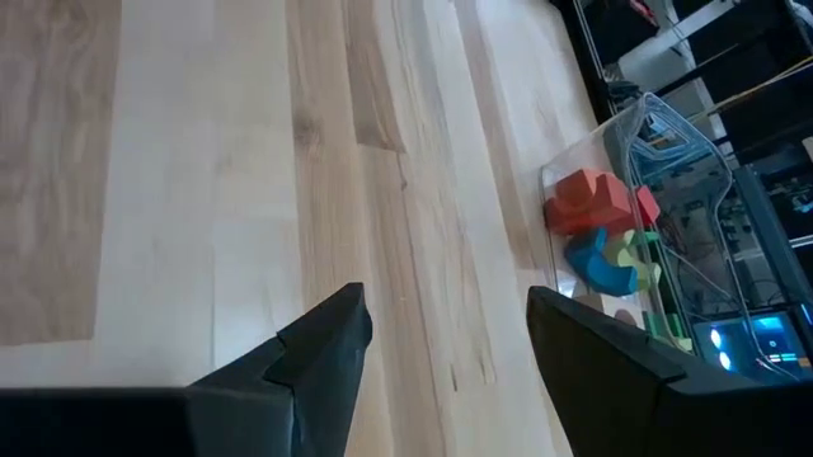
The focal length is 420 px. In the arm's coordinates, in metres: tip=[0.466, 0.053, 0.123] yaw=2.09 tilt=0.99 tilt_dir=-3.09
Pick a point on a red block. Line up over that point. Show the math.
Red block: at (591, 197)
Going straight down, the gripper lands at: (288, 367)
Offset right in the image ≈ 0.223 m
Offset up in the image ≈ 0.154 m
Image right, in the arm's axes = (cos(yaw), sin(yaw)) = (cos(2.09), sin(2.09)) = (-0.496, 0.868)
Image up, in the arm's axes = (-sin(yaw), cos(yaw)) = (-0.868, -0.496)
Move = offset right · image right + offset up · image up = 0.223 · (-0.496, 0.868) + 0.154 · (-0.868, -0.496) = (-0.244, 0.117) m
New position = tip + move = (0.466, 0.053) + (-0.244, 0.117) = (0.222, 0.170) m
Length of the move = √((-0.244)² + 0.117²) = 0.271 m
Lined up before the move (within 0.02 m)? 0.271 ≥ 0.02, so no
